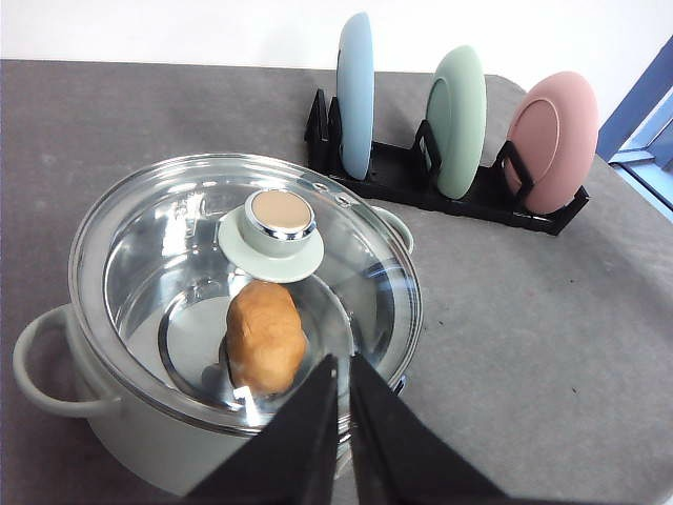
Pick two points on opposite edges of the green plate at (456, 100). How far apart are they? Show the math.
Physical size ~ 19.0 cm
Opposite edges: (451, 197), (459, 47)
Size in pixels = sqrt((459 - 451)**2 + (197 - 47)**2) = 150 px
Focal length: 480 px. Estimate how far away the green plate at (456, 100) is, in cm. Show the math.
Distance from the camera = focal length * physical size / size in pixels = 480 * 19.0 / 150 = 60.8 cm
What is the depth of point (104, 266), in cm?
31.6
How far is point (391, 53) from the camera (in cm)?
94.2
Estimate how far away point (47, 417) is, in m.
0.36
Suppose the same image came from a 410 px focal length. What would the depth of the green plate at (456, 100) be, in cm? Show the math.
Distance from the camera = focal length * physical size / size in pixels = 410 * 19.0 / 150 = 51.9 cm
